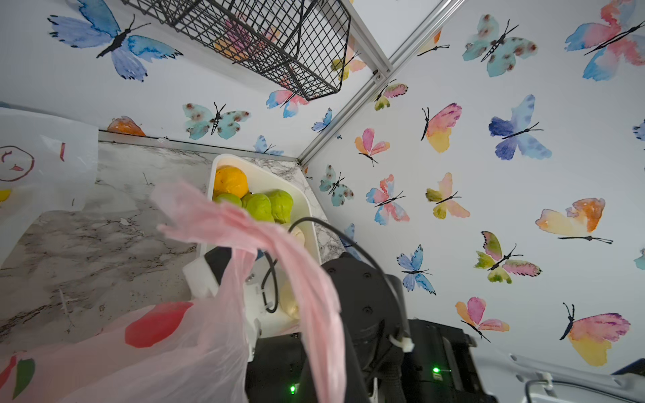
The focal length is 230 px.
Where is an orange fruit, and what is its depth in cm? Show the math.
Pixel: (231, 182)
Edge pixels: (230, 193), (233, 166)
Span in the image = √((233 − 230)² + (193 − 166)²) = 27 px
Real span ≈ 5.2 cm
Distance = focal length × real span ÷ span in the image = 230 × 5.2 ÷ 27 = 44.3 cm
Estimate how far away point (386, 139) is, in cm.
70.7
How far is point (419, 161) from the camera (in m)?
0.66
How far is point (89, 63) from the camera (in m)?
0.32
